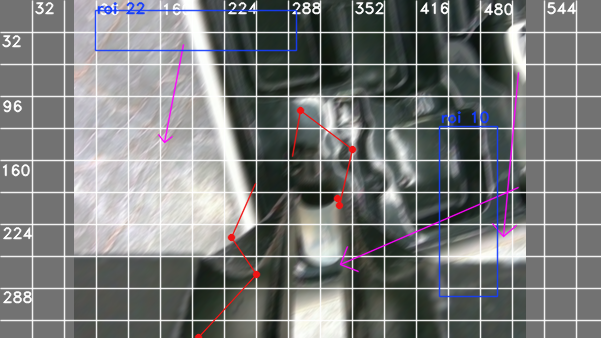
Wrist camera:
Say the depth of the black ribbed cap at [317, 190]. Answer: 5.3 inches
